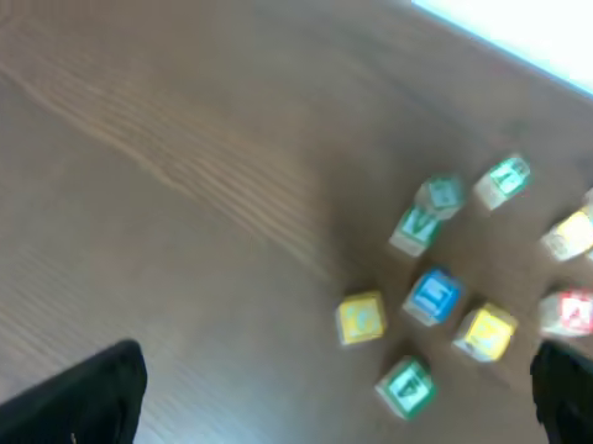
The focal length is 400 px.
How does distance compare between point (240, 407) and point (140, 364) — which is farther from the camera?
point (240, 407)

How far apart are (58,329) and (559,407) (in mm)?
361

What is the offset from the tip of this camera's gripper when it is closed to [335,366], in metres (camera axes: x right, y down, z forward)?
(0.024, 0.085, 0.233)

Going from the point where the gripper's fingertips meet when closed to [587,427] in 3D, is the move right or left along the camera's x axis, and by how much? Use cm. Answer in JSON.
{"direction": "right", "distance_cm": 4.9}

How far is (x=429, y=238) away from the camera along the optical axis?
33.6 centimetres

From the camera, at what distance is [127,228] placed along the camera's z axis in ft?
1.218

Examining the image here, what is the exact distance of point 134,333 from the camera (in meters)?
0.338

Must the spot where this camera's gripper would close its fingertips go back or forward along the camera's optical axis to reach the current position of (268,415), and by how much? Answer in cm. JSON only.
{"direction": "forward", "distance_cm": 22.0}

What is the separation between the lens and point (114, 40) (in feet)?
1.478

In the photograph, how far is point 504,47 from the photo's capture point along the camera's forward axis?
0.455 meters

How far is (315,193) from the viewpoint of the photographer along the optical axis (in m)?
0.384

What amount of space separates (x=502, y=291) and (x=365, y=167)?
0.571 feet

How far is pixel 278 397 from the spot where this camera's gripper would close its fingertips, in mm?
249

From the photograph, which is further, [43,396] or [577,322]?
[577,322]

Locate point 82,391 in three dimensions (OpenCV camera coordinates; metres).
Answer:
(-0.039, 0.031, 0.077)

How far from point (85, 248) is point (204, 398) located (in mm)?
166

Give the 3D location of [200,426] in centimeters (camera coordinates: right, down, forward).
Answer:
(-7.2, 15.6, 31.3)

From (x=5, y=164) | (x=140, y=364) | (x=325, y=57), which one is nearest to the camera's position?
(x=140, y=364)

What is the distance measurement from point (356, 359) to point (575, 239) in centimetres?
22.3

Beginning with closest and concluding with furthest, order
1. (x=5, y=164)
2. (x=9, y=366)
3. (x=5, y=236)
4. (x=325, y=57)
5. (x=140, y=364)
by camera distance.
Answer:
(x=140, y=364) < (x=9, y=366) < (x=5, y=236) < (x=5, y=164) < (x=325, y=57)

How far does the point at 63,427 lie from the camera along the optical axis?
2.86 inches

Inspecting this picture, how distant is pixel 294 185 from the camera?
387 millimetres

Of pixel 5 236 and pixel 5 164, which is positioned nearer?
pixel 5 236

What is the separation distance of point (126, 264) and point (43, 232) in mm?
80

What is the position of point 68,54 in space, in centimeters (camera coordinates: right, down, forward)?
(-23.7, -17.6, 44.3)

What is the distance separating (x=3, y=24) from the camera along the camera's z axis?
0.457m

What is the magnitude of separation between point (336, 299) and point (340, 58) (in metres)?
0.269
